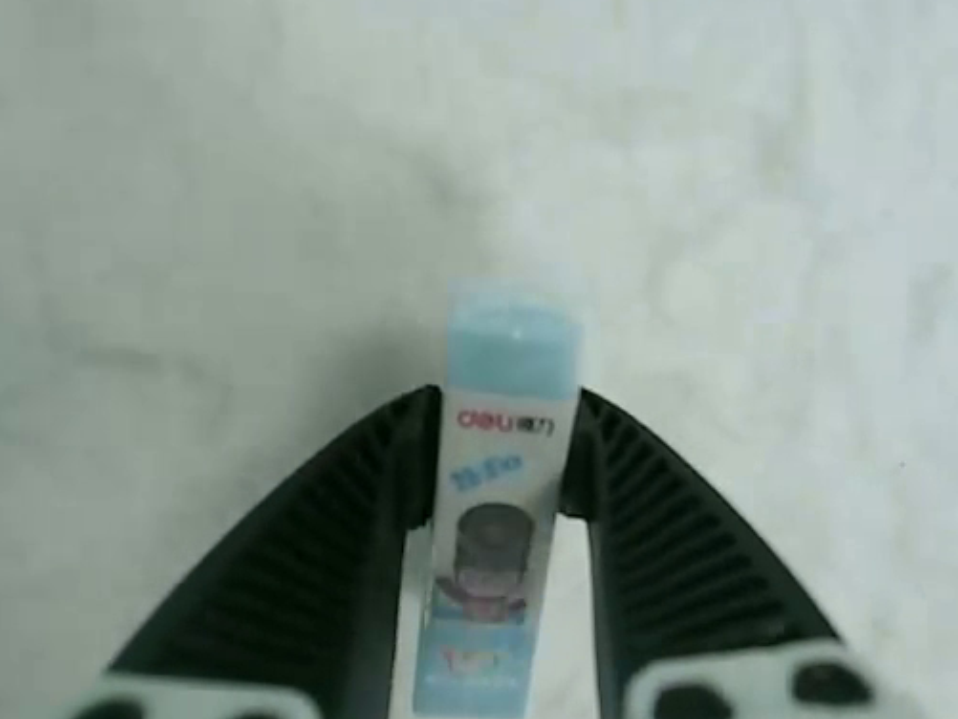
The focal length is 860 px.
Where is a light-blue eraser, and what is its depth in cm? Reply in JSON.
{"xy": [500, 496], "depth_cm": 12.4}
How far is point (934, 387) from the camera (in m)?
0.148
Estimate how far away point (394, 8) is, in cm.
14.5
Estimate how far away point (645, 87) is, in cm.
14.6
